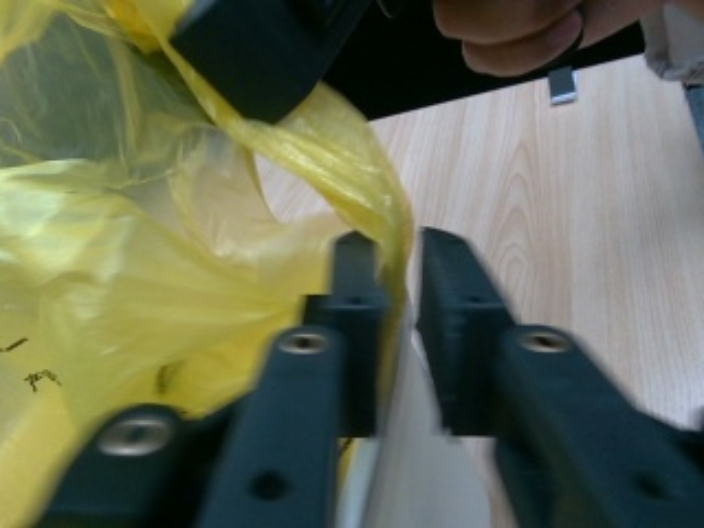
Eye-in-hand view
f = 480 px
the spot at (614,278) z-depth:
11 in.
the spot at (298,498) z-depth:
2 in.
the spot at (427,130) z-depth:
19 in.
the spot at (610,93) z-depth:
15 in.
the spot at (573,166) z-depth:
14 in.
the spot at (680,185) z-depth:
12 in.
